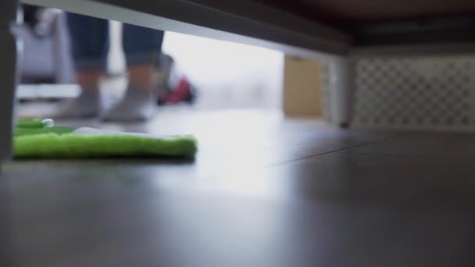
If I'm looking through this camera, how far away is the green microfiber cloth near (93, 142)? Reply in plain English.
Approximately 1148 mm.
